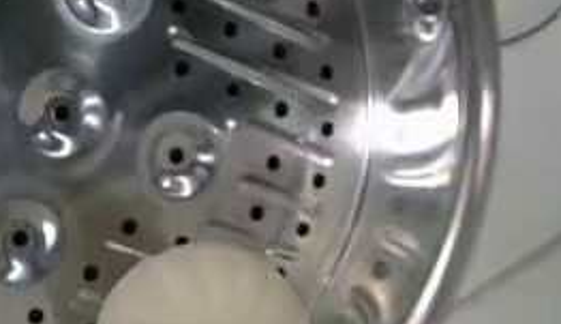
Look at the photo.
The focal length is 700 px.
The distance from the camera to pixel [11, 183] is 25.9 centimeters.
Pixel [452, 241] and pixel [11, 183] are 17.1 centimeters apart.
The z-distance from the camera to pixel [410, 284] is 28.2 centimeters.
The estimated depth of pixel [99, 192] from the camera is 27.7 centimeters.
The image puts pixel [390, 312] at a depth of 28.2 centimeters.
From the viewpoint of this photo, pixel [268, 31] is 30.9 centimeters away.
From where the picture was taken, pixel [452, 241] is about 27.8 centimeters away.
